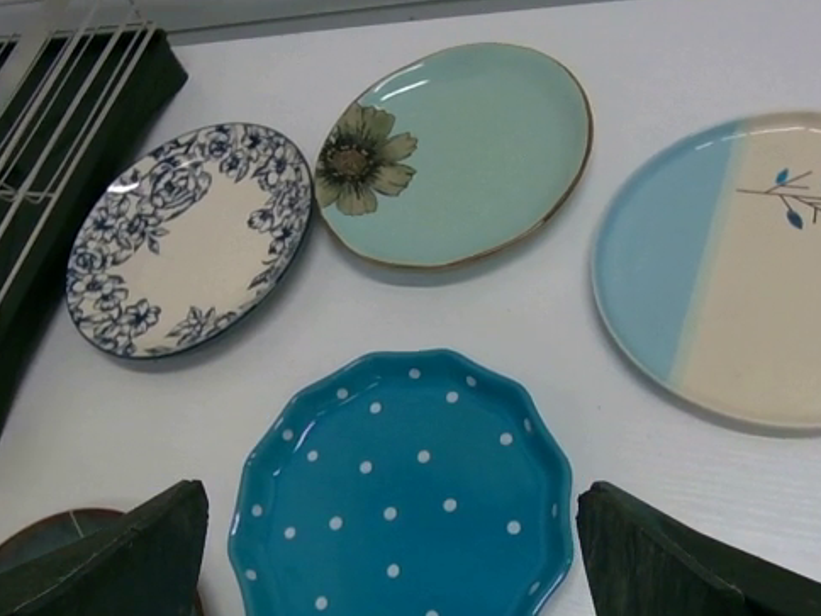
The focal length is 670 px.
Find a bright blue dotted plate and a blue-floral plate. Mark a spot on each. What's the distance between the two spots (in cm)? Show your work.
Bright blue dotted plate: at (401, 537), depth ≈ 37.3 cm
Blue-floral plate: at (194, 235), depth ≈ 52.5 cm
Offset in the image plane ≈ 26.4 cm
Depth offset = 52.5 - 37.3 = 15.2 cm
Straight-line distance = sqrt(offset in the image plane^2 + depth offset^2) = sqrt(26.4^2 + 15.2^2) = 30.5 cm
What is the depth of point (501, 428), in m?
0.381
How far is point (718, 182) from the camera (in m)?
0.408
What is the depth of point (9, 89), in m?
0.449
